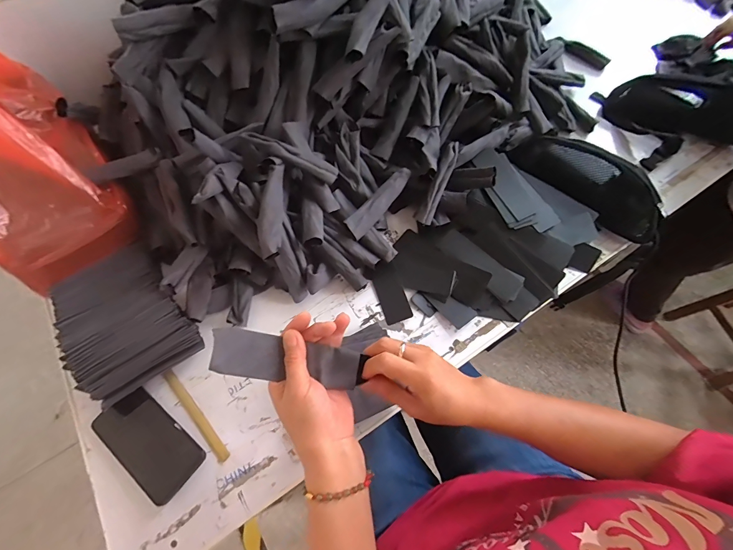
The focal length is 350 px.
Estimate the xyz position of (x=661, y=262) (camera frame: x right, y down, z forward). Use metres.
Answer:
(0.808, -0.033, 0.955)

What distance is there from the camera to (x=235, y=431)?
1.639ft

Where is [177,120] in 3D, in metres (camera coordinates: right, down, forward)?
(-0.304, -0.249, 0.562)

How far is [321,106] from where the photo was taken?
57.6 centimetres

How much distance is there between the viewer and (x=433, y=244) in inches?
24.14

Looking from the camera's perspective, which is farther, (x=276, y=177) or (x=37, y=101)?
(x=37, y=101)

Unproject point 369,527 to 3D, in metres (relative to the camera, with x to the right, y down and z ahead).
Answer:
(0.003, 0.235, 0.323)

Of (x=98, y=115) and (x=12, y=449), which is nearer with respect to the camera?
(x=98, y=115)

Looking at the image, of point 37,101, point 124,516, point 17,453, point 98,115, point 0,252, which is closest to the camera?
point 124,516

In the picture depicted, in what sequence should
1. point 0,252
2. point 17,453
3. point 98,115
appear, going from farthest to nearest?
point 17,453 > point 98,115 > point 0,252

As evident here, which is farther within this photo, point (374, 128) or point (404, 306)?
point (374, 128)

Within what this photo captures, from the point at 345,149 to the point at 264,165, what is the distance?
15.1cm

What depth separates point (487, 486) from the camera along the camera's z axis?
1.425 ft

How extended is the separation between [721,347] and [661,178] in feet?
3.456

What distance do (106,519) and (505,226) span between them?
71.1 centimetres

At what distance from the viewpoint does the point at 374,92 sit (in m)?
0.592

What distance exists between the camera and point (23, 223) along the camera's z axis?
49.7 cm

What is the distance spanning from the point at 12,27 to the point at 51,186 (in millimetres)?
432

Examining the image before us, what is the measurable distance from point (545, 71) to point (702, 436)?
720 mm

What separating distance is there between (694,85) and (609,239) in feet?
1.290

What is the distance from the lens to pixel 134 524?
1.475ft

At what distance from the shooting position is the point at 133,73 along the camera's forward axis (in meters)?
0.549

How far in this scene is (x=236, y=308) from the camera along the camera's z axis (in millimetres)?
561
